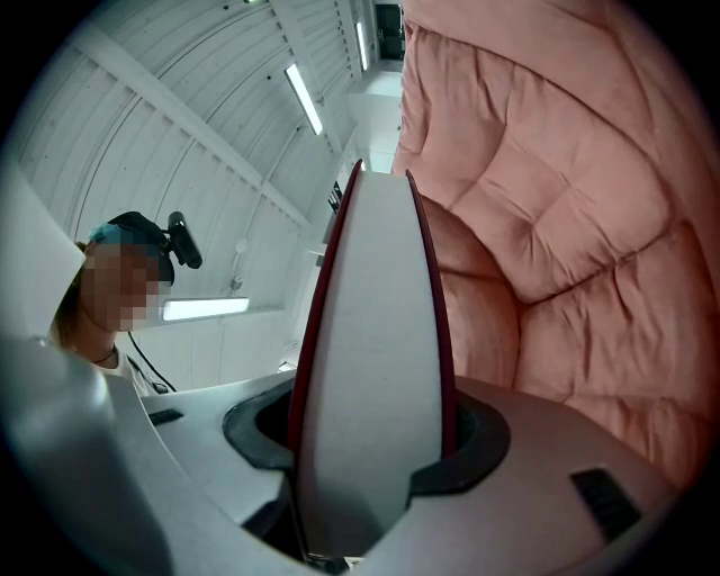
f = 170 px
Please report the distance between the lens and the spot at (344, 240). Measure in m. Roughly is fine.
0.1 m
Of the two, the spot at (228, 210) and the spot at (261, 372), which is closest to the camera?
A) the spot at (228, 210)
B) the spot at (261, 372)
A)
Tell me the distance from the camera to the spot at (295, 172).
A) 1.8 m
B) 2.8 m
B)
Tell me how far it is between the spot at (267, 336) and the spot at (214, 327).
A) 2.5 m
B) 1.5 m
B)
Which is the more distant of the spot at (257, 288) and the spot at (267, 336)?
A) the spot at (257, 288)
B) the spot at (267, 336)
B)
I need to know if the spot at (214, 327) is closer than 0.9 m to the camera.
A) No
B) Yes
A)
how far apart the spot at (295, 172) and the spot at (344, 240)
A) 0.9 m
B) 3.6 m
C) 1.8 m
B)
